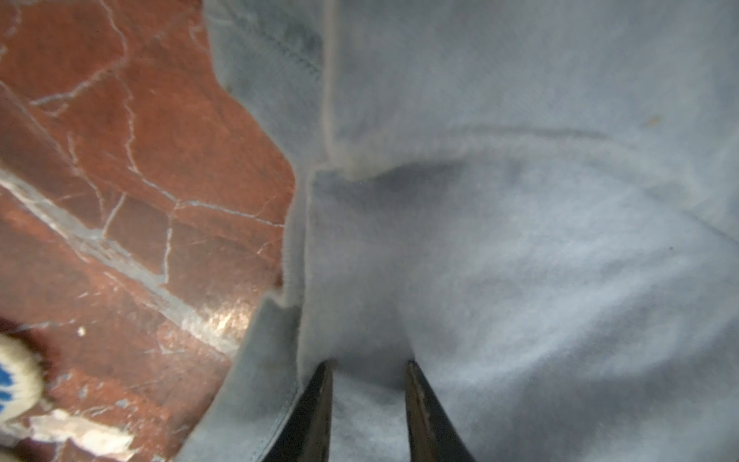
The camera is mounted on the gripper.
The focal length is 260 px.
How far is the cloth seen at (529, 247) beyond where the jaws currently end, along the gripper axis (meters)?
0.011 meters

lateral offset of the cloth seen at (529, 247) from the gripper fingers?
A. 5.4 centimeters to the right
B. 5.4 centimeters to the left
A

